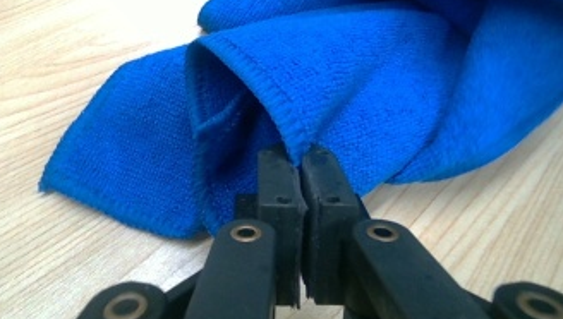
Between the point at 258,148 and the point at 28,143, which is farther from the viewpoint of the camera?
the point at 28,143

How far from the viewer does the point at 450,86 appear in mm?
145

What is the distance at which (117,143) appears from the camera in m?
0.121

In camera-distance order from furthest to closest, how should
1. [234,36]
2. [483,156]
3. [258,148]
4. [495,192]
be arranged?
1. [495,192]
2. [483,156]
3. [258,148]
4. [234,36]

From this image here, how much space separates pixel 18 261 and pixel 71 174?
0.112 ft

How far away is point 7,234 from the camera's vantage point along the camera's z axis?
0.121 m

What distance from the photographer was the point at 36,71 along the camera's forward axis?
0.514 feet

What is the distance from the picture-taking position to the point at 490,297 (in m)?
0.137

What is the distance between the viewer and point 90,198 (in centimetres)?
12.1

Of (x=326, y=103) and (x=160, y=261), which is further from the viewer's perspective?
(x=160, y=261)

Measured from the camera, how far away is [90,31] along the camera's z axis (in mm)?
173

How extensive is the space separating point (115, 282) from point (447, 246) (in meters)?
0.120

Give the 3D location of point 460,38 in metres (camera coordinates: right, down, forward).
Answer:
(0.072, -0.049, 0.155)

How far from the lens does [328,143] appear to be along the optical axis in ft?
0.341

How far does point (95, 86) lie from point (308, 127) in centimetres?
11.2

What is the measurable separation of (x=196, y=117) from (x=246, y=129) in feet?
0.064

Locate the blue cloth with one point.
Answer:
(369, 57)

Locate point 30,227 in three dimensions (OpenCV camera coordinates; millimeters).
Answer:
(-88, 24, 124)
